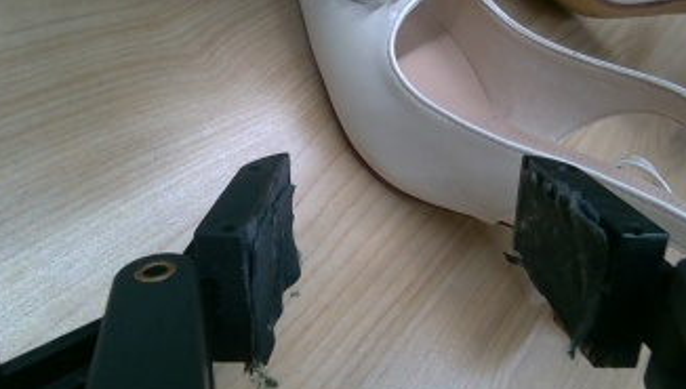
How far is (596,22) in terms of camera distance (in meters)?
0.287

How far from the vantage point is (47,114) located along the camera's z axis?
0.456 feet

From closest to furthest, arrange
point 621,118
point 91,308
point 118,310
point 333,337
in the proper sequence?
point 118,310
point 91,308
point 333,337
point 621,118

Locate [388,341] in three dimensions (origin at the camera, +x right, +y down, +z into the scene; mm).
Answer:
(16, 50, 157)

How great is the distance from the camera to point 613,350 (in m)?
0.076

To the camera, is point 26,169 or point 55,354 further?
point 26,169

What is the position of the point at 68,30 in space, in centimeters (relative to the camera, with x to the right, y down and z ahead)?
(-8.9, -5.3, 15.0)

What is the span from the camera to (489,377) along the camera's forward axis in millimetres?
168

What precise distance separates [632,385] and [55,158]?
237 mm

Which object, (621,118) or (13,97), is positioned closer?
(13,97)

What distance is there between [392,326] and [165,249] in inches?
3.12

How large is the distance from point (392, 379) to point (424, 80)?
12.2 cm

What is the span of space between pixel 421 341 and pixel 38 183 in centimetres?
13.0

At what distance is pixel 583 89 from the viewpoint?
6.45 inches

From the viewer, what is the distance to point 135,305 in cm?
6.3

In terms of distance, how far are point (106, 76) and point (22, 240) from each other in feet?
0.186

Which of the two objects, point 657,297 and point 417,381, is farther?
point 417,381

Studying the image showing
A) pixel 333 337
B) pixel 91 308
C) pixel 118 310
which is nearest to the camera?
pixel 118 310

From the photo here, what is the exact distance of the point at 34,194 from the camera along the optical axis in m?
0.131

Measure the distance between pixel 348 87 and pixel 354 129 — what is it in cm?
1.5

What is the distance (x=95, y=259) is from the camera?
0.430ft

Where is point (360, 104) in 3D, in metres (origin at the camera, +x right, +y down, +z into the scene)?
(0.006, -0.032, 0.160)

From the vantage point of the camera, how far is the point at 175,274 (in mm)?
69
